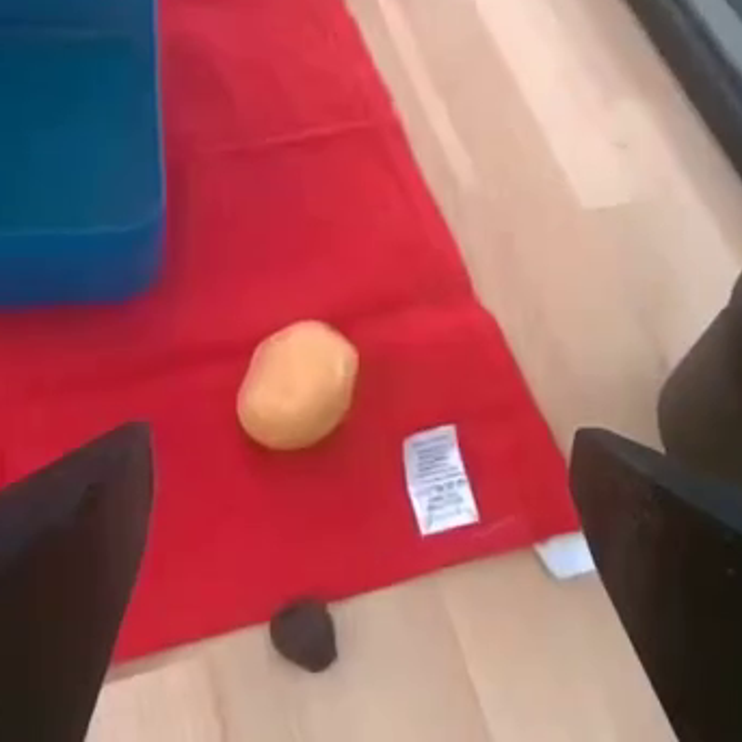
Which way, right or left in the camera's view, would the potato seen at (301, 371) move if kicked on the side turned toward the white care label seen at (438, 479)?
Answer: left
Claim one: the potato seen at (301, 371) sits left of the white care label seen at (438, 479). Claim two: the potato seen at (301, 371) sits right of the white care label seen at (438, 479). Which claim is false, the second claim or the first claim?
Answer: the second claim
